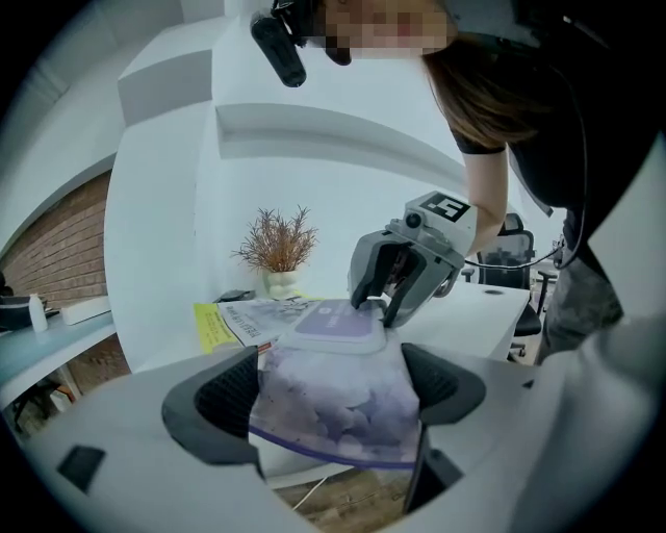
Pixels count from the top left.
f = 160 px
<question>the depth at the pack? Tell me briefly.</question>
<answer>About 6.4 cm.</answer>
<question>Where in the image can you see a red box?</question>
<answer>I don't see a red box.</answer>
